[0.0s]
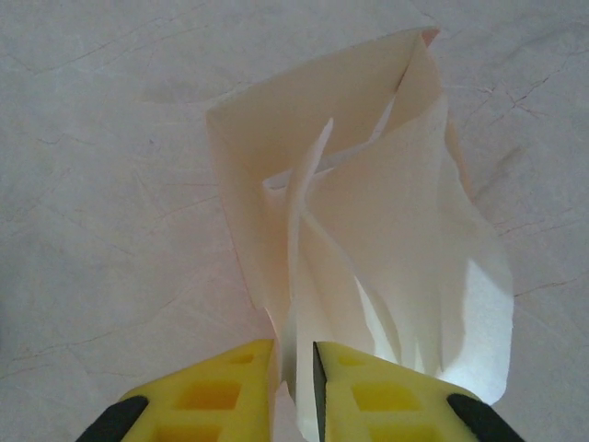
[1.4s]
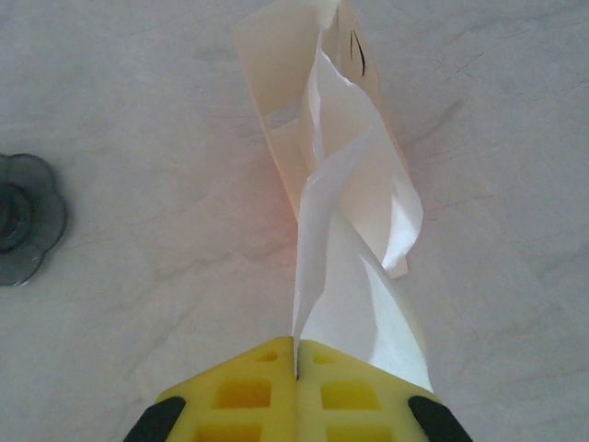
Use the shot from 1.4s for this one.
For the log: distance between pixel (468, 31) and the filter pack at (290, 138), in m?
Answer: 0.151
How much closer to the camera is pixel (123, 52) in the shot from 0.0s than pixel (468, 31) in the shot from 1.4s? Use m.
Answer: 0.067
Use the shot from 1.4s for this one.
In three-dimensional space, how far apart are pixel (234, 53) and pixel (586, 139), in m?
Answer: 0.254
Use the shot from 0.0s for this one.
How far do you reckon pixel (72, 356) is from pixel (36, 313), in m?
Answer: 0.029
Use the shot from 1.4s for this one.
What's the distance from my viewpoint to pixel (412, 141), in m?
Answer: 0.250
